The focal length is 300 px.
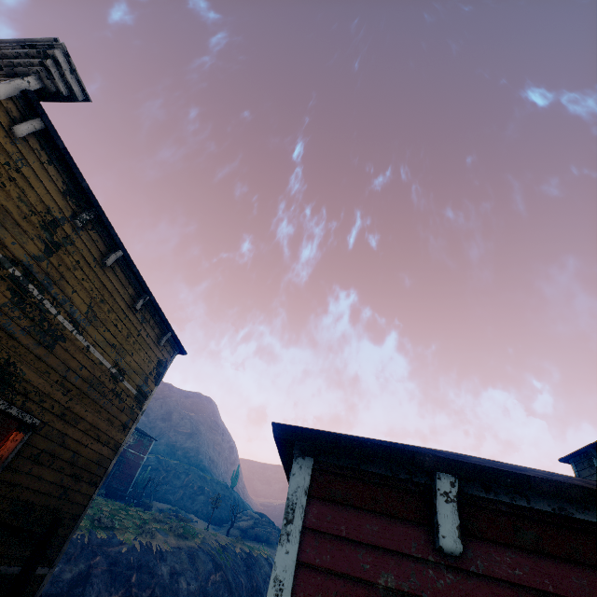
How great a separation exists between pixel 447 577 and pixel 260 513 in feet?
188

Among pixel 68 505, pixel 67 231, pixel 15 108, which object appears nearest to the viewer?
pixel 15 108

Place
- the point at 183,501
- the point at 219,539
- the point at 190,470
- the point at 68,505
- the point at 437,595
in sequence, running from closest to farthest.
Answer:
1. the point at 437,595
2. the point at 68,505
3. the point at 219,539
4. the point at 183,501
5. the point at 190,470

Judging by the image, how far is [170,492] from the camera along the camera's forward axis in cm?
4809

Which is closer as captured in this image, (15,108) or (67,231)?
(15,108)

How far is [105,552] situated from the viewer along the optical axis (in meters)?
18.9

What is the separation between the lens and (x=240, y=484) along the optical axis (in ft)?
246

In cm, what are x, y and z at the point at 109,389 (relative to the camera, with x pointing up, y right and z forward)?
(-240, -499, 789)

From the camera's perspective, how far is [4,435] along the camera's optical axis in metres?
8.89

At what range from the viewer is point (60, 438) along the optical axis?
6.65m

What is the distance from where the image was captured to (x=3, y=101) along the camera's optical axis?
16.0 feet

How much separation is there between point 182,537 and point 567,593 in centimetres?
3208

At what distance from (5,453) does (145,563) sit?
2147cm

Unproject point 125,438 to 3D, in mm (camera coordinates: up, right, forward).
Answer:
(-4086, -5036, 8688)

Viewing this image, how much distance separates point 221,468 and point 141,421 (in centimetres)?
2099

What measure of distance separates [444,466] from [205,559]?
30.7 metres

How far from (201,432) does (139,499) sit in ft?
121

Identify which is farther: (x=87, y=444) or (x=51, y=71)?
(x=87, y=444)

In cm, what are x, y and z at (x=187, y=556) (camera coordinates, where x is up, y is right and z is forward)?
(-2002, -865, 2317)

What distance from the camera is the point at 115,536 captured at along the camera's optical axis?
20453mm

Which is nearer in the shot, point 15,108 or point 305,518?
point 305,518

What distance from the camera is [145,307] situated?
884 cm

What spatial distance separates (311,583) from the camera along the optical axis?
2.15 m
